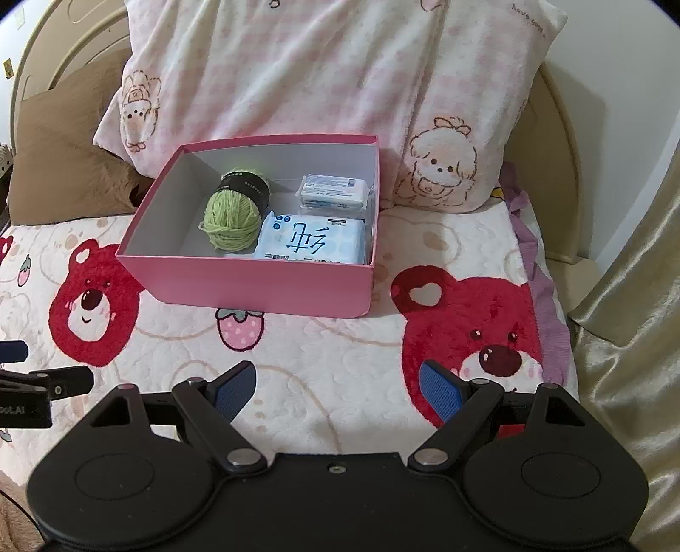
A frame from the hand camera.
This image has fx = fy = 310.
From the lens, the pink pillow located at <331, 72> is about 0.325 m away.
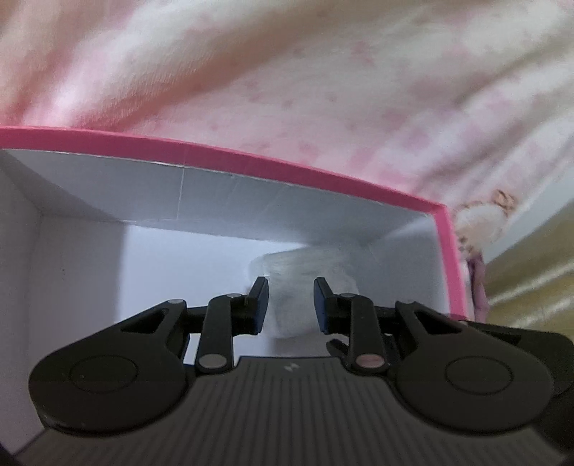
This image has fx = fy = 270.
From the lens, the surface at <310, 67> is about 0.139 m away.
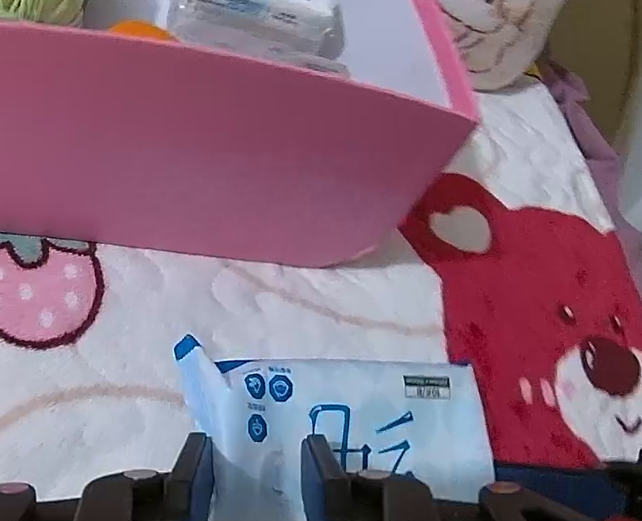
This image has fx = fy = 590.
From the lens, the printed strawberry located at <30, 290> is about 0.222 m away.
